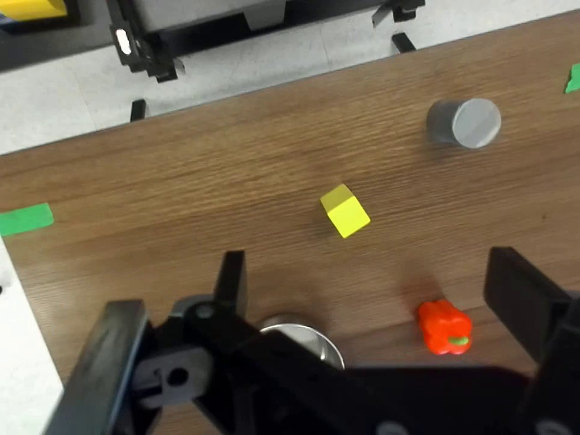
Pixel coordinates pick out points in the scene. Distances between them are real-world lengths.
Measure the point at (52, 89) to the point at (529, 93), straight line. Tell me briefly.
Straight line: 1072 mm.
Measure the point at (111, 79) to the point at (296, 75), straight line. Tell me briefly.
Straight line: 453 mm.
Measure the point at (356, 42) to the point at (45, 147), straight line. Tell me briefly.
Straight line: 821 mm.
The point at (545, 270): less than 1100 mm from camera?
Yes.
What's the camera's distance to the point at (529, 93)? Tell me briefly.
444 mm, roughly.
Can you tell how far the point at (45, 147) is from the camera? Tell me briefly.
The depth is 457 mm.
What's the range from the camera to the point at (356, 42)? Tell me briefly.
About 1074 mm.
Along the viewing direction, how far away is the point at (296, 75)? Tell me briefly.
About 1088 mm from the camera.
